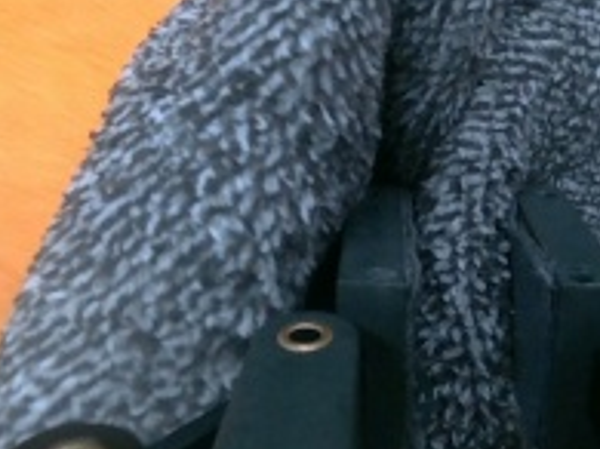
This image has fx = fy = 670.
The estimated depth of the grey cloth at 435,81 from the camera is 94 millimeters.
Measured from the camera, point 349,103 is 86 millimeters away.
Point 420,121 has a depth from the camera of 98 millimeters.
Point 475,309 appears at a camera distance of 89 millimeters.
Point 496,367 appears at a camera distance of 88 millimeters.
From the viewpoint of this photo, point 478,330 is 88 millimeters away.
